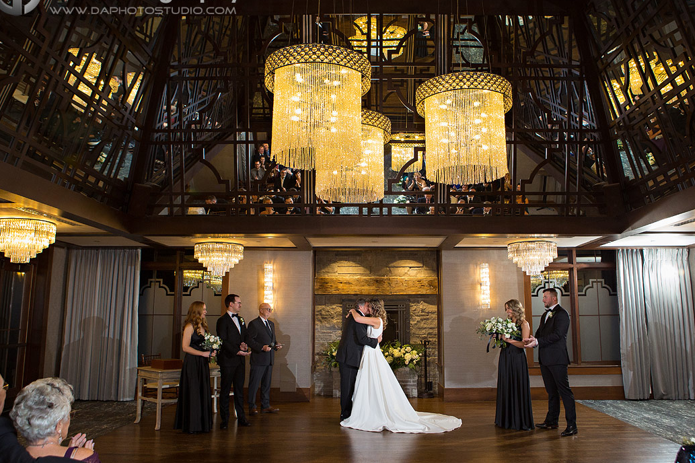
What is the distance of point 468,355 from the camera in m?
9.22

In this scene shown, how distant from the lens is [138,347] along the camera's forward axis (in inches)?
398

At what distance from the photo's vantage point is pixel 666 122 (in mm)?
6147

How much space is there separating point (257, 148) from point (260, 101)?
3189mm

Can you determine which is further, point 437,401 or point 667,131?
point 437,401

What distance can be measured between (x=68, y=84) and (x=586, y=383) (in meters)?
8.83

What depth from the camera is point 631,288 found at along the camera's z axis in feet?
30.6

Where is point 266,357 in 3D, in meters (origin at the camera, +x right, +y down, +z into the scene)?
(-1.14, 1.77, 7.94)

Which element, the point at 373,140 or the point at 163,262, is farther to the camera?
the point at 163,262

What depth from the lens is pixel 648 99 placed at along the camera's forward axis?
626cm

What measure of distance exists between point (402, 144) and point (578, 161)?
2.85 meters

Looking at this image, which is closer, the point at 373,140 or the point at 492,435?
the point at 373,140

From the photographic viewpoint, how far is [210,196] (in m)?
8.29

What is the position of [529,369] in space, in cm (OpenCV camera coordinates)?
(307, 231, 929)

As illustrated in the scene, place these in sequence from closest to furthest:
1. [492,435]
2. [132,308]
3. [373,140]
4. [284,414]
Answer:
1. [373,140]
2. [492,435]
3. [284,414]
4. [132,308]

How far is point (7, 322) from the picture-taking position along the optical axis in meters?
8.48

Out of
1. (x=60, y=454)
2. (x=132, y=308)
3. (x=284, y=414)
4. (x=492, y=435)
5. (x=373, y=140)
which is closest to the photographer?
(x=60, y=454)

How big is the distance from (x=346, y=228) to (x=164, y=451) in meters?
3.51

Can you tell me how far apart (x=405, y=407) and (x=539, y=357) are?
1.78m

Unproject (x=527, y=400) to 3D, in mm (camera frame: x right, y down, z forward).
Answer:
(2250, 2108, 6903)

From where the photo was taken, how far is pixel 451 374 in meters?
9.17

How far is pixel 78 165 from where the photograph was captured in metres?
6.59

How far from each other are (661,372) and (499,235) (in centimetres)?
402
